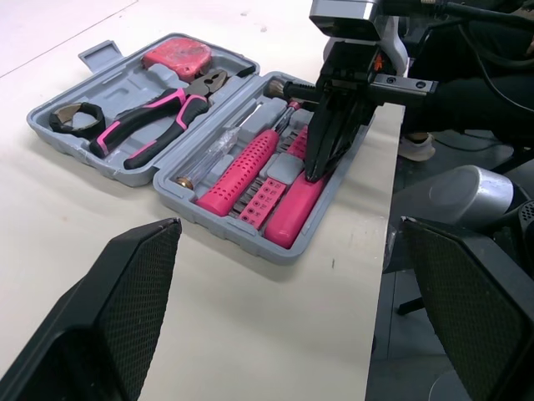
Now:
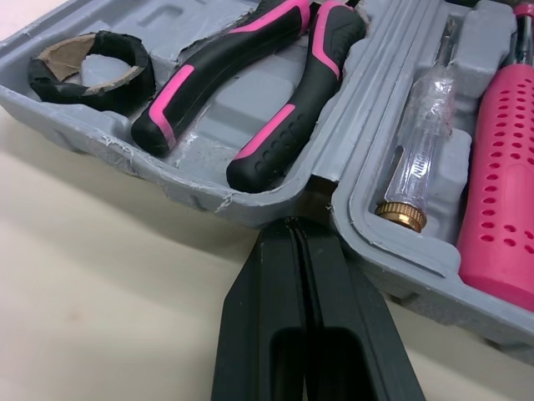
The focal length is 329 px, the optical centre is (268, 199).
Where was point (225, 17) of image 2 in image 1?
[143, 99]
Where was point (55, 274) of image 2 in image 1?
[51, 197]
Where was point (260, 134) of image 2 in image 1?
[140, 150]
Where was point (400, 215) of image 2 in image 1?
[182, 182]
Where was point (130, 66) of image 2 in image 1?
[95, 119]
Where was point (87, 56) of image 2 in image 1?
[76, 113]
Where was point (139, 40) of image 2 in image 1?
[100, 108]
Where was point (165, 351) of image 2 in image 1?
[89, 222]
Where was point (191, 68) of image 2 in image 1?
[119, 122]
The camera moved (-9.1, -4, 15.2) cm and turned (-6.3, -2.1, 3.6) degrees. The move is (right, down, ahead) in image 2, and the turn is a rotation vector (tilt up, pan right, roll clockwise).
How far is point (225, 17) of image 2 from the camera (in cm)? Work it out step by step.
In image 1: (143, 99)
Lens distortion: small
Without the rotation = (143, 99) rotated by (6.3, 2.1, -3.6) degrees = (145, 68)
Parallax in x = 145 - 225 = -80 px
Pixels from centre = 145 - 268 = -123 px
Depth = (focal length * move right - pixels from centre * move ahead) / parallax = (329 * (-9.1) - (-123) * 15.2) / (-80) = (-2993.9 - (-1869.6)) / (-80) = -1124.3 / (-80) = 14.1 cm
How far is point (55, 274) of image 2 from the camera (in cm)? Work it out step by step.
In image 1: (51, 197)
Lens distortion: small
Without the rotation = (51, 197) rotated by (6.3, 2.1, -3.6) degrees = (66, 174)
Parallax in y = 174 - 274 = -100 px
Pixels from centre = 174 - 199 = -25 px
Depth = (focal length * move down - pixels from centre * move ahead) / parallax = (329 * (-4) - (-25) * 15.2) / (-100) = (-1316 - (-380)) / (-100) = -936 / (-100) = 9.4 cm
